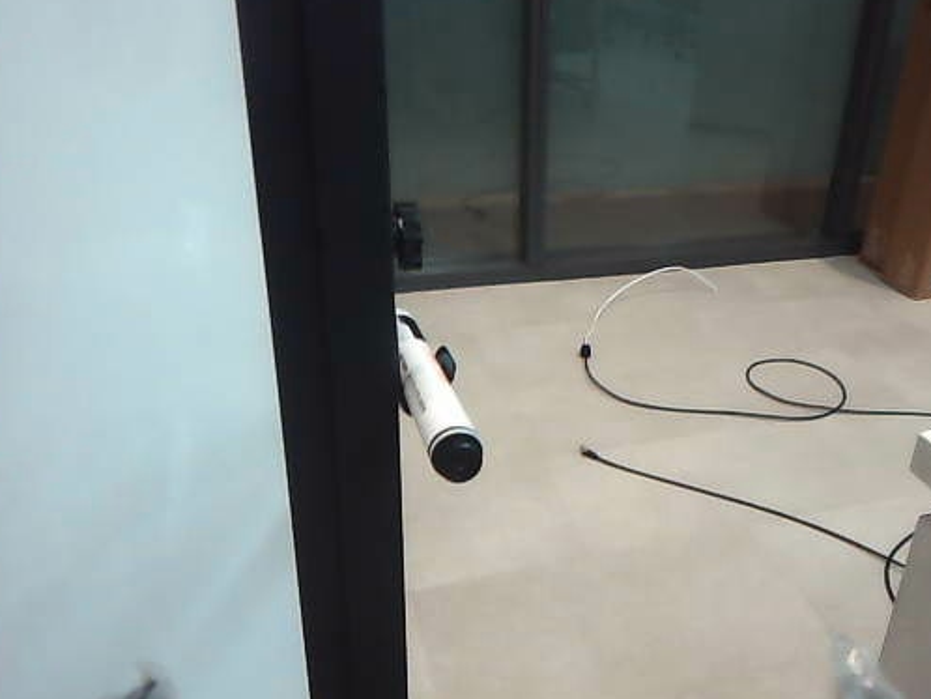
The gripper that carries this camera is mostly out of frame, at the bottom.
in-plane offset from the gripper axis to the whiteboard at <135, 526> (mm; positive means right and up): (-140, -111)
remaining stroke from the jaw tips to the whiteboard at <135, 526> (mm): 145
